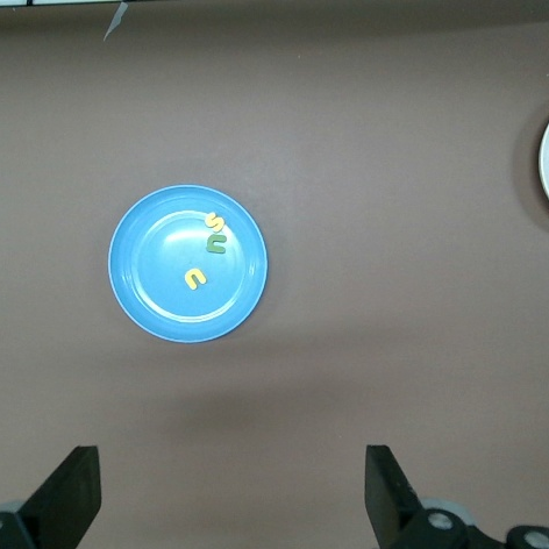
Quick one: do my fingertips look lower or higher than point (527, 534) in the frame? In the frame, the fingertips appear higher than point (527, 534).
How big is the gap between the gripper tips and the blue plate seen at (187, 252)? Around 437 millimeters, I'd say.
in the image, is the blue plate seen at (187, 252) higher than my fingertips Yes.
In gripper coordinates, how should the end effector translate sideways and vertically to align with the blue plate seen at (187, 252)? Move 87 millimeters to the left and 65 millimeters up.
